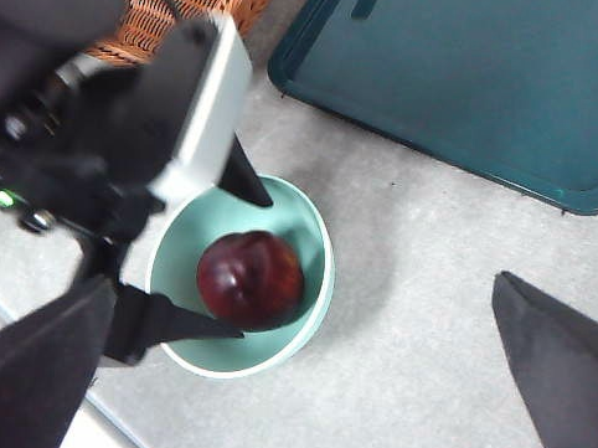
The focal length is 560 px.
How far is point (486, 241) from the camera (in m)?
0.34
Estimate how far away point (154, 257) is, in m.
0.33
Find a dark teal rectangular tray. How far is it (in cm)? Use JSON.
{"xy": [525, 71], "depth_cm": 36.8}
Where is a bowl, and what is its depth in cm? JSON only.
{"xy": [214, 215], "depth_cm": 36.0}
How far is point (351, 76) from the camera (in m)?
0.42
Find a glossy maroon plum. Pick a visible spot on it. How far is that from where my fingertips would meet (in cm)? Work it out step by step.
Where the fingertips would meet: pixel (307, 291), depth ≈ 12.3 cm
Glossy maroon plum: pixel (249, 277), depth ≈ 31.5 cm
Ahead = object depth − fingertip depth = 31.5 − 12.3 = 19.2 cm
Right of the fingertips ≈ -3.1 cm
Down from the fingertips ≈ 3.8 cm
Distance = √(ahead² + right² + down²) = √(19.2² + (-3.1)² + 3.8²) = 19.8 cm
